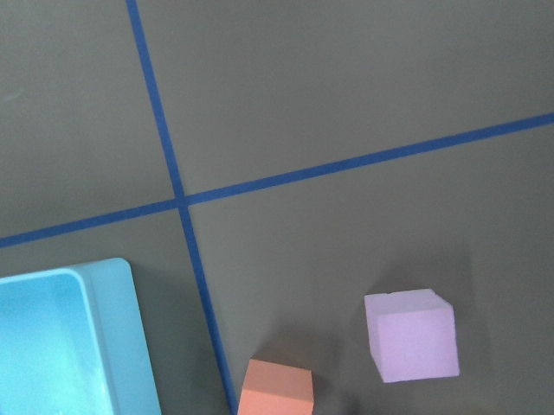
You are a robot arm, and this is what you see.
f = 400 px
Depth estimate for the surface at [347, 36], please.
~37.9 centimeters

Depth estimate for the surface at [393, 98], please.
~38.0 centimeters

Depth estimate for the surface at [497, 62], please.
~37.2 centimeters

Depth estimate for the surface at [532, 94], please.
~37.2 centimeters

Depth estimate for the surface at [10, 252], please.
~41.2 centimeters

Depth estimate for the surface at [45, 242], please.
~40.9 centimeters

